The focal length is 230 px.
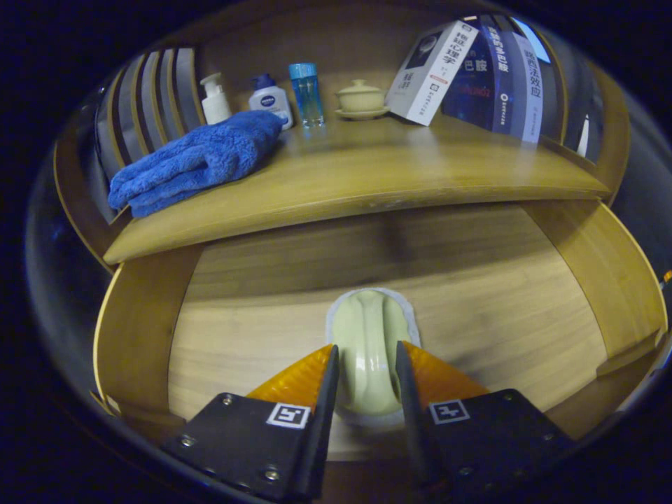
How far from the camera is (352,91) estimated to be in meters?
0.25

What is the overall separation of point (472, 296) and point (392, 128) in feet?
0.78

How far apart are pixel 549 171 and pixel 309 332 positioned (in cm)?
28.4

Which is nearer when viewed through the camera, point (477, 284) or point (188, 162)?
point (188, 162)

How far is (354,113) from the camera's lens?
28.0cm

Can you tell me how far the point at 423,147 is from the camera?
17.3 centimetres

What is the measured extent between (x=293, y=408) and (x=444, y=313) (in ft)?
0.52

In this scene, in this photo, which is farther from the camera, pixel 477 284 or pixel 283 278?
pixel 283 278

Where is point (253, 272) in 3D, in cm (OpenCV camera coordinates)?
(-9.9, 2.7, 25.8)

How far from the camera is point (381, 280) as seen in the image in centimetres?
21.8

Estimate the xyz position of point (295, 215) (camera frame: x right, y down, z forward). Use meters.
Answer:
(-0.023, -0.023, 0.124)

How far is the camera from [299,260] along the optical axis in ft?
0.85

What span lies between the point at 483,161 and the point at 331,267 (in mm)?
188

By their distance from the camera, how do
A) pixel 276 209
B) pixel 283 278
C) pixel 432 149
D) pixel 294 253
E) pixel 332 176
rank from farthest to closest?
pixel 294 253 → pixel 283 278 → pixel 432 149 → pixel 332 176 → pixel 276 209

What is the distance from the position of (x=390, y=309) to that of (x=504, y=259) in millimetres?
159

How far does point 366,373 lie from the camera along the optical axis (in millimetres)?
117

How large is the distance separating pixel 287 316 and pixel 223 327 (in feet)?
0.25

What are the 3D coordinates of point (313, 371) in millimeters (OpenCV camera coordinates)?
(-14, 71, 105)

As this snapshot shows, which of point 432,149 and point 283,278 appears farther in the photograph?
point 283,278

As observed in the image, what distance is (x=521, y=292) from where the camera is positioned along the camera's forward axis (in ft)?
0.56

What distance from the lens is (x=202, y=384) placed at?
0.524 feet

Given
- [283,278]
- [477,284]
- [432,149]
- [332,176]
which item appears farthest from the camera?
[283,278]

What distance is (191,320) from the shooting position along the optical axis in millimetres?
221
